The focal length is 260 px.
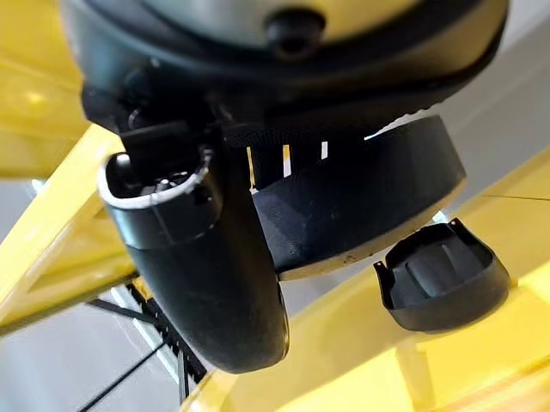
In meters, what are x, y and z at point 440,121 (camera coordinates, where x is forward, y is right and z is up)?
(0.092, 0.059, 0.033)

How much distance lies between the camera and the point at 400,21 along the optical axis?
0.042 m

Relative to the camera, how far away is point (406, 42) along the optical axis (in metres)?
0.043

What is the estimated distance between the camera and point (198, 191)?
0.058 meters

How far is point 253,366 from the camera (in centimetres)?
8.7

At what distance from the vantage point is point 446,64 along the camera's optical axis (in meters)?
0.048

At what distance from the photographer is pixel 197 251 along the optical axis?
0.063 meters

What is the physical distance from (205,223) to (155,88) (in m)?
0.031

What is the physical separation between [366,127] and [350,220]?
1.22 inches

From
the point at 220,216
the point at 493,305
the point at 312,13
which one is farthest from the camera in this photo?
the point at 493,305

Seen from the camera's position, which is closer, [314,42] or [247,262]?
[314,42]

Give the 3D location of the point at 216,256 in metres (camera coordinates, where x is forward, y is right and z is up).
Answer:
(0.065, -0.015, -0.011)

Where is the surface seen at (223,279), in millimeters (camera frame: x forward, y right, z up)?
(68, -14, -17)

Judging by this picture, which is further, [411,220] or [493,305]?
[493,305]

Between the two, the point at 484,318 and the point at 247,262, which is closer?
the point at 247,262

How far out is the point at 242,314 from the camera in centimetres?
7.4

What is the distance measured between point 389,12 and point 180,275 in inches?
2.70

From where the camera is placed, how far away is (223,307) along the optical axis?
7.2 centimetres

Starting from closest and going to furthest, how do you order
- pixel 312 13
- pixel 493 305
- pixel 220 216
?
pixel 312 13 < pixel 220 216 < pixel 493 305

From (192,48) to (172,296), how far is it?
0.058 meters

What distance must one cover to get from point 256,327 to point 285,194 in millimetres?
43

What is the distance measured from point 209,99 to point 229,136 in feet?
0.034

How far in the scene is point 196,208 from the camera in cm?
5.9
